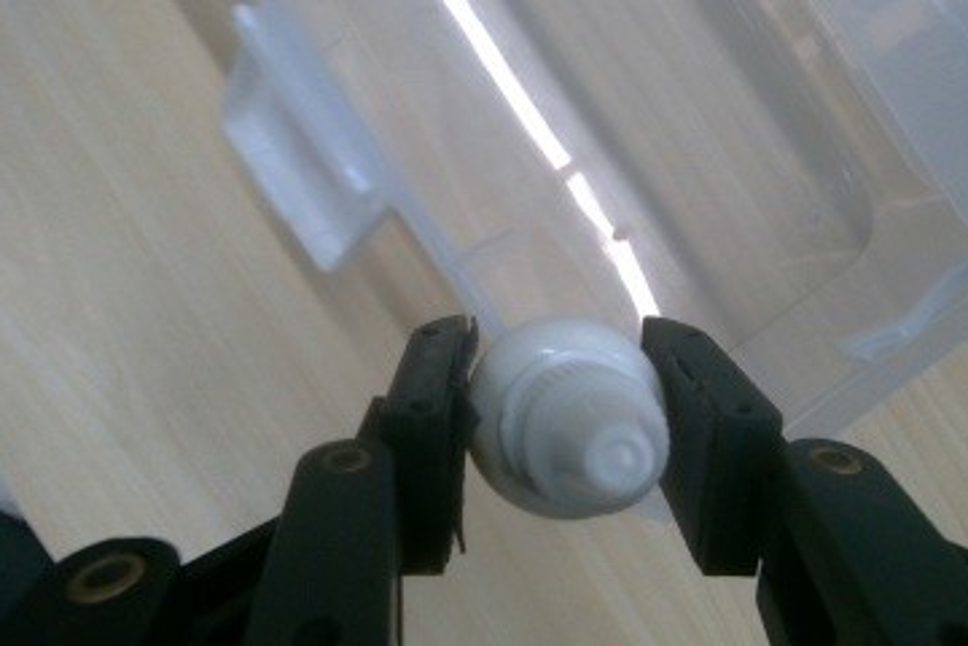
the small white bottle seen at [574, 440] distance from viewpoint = 0.075 meters
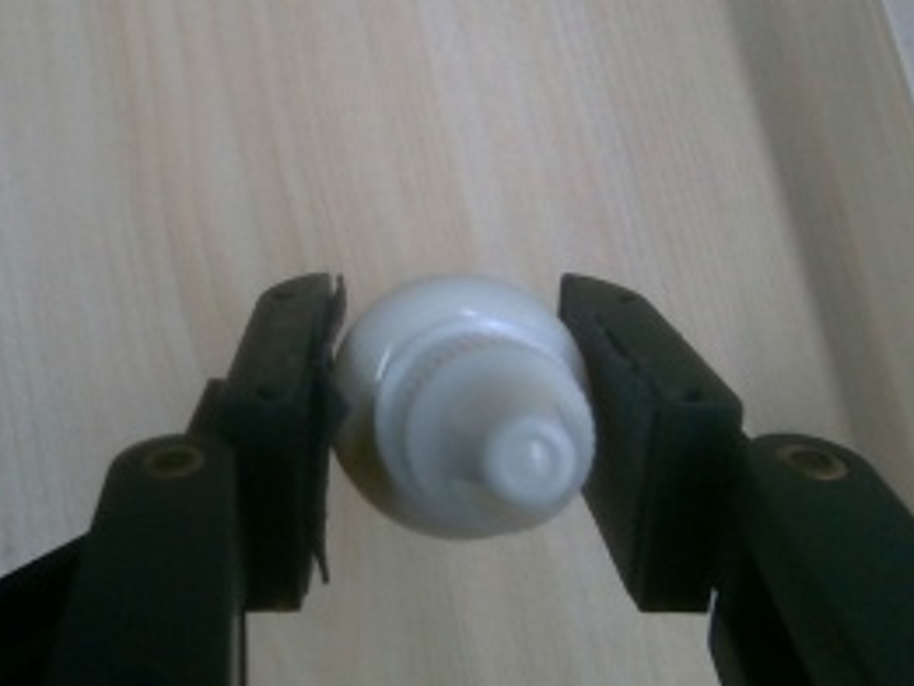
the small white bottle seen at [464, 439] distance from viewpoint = 0.074 meters
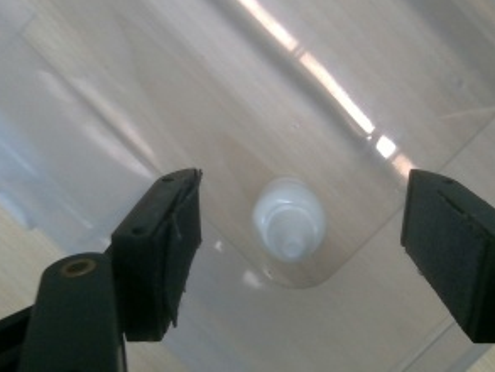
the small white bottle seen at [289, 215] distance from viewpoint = 0.206 meters
